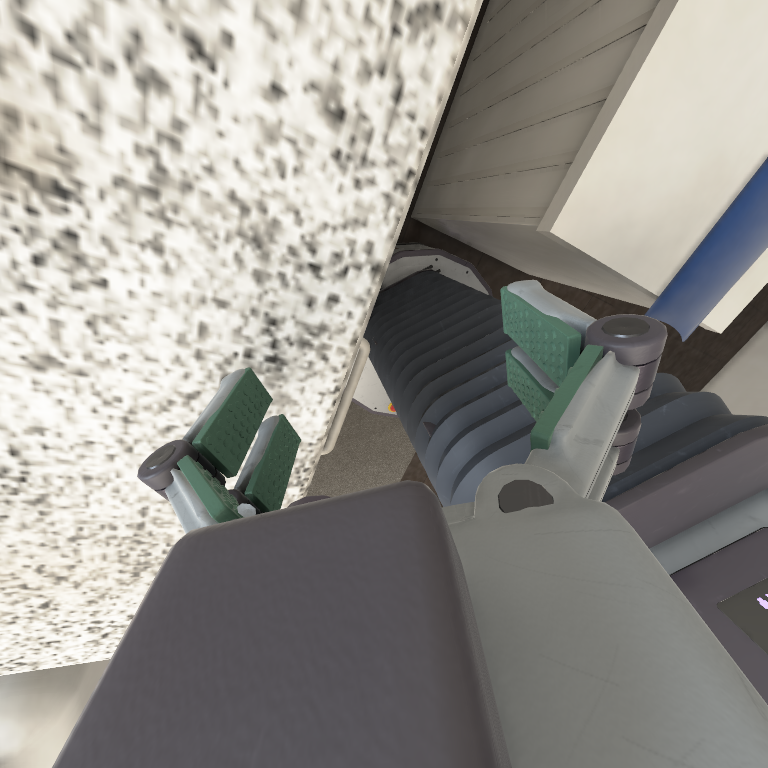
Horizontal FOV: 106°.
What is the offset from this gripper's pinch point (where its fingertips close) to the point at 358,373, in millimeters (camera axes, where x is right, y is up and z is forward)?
(-34, 10, 236)

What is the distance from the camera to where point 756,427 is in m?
0.229

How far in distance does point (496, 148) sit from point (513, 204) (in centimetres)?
18.9

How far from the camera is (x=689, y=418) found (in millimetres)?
259

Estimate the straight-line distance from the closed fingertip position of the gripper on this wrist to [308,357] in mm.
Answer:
58

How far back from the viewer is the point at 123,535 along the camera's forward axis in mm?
201

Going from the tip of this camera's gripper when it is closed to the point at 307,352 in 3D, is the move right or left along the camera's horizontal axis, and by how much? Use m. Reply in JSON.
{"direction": "left", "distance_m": 0.045}

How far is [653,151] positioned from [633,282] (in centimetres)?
20.3

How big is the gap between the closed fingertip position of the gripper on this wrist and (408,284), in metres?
0.696

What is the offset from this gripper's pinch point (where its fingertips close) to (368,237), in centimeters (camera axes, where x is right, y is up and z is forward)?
(-0.8, 7.1, 0.9)

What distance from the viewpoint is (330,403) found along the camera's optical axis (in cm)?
19.1

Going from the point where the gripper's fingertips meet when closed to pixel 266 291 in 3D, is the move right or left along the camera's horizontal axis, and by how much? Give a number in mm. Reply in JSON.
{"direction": "left", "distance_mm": 60}

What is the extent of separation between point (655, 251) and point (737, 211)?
0.478 feet

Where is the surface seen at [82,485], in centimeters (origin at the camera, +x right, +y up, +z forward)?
(-18.3, -6.2, 17.4)

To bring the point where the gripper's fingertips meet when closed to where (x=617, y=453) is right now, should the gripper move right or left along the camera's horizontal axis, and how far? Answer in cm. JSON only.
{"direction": "right", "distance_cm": 6.9}

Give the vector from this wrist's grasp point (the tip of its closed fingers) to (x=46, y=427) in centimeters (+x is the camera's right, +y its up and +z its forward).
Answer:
(-17.9, -2.7, 1.6)

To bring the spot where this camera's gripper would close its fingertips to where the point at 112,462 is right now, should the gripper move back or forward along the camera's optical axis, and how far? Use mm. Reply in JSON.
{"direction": "forward", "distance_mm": 35}

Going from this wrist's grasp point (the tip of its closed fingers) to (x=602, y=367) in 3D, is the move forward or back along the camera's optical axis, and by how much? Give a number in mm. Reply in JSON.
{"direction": "back", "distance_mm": 71}

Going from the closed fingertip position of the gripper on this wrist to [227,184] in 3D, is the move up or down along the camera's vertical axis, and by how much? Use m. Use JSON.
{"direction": "up", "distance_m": 0.081}

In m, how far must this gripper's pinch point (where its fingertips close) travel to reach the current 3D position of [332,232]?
0.075
